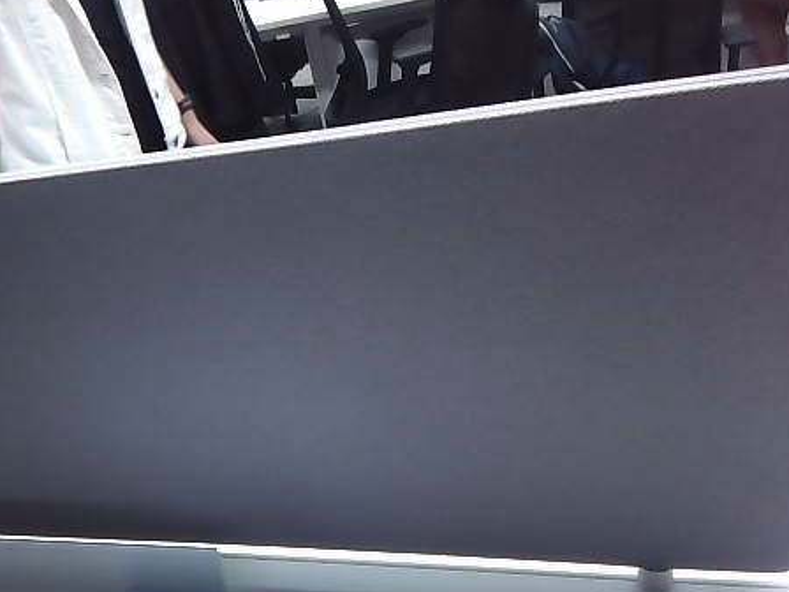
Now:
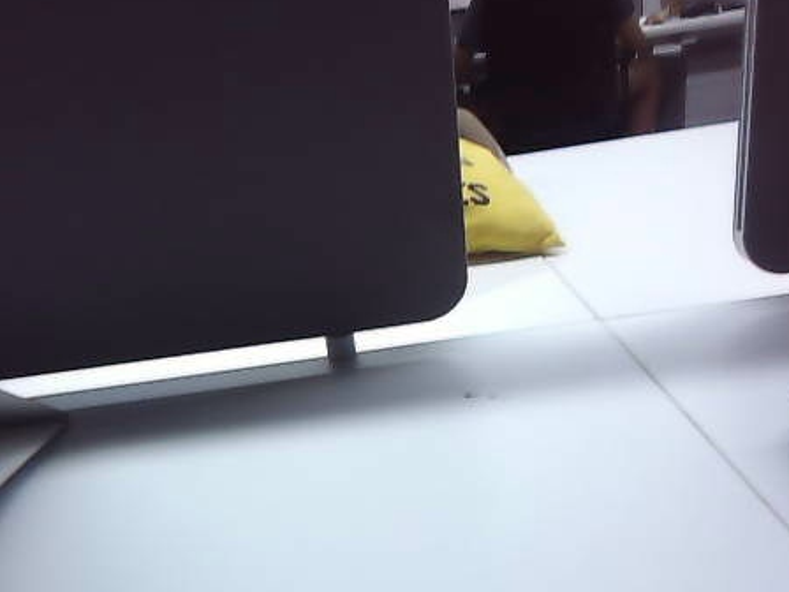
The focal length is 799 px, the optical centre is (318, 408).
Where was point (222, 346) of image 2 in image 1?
[521, 557]
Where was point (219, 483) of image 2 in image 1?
out of view
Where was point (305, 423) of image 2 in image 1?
out of view
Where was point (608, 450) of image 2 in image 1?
out of view
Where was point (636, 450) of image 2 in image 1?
out of view
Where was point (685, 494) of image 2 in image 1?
out of view
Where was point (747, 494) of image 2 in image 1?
out of view
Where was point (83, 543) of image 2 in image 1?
out of view
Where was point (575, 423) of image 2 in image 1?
out of view
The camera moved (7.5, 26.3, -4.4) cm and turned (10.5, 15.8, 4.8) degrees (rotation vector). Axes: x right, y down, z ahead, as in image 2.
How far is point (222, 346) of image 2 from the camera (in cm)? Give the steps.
In image 1: (521, 557)
Lens distortion: small
Corrected for the turn = (521, 557) rotated by (-10.5, -15.8, -4.8) degrees = (319, 700)
Disparity in y = 700 - 346 = 354 px
Pixels from centre = 700 - 408 = 292 px
Depth = (focal length * move down - pixels from centre * move ahead) / disparity = (799 * 26.3 - 292 * (-4.4)) / 354 = (21013.7 - (-1284.8)) / 354 = 22298.5 / 354 = 63.0 cm
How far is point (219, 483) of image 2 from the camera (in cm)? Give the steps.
In image 1: out of view, so can't triangulate
Depth: about 48.7 cm
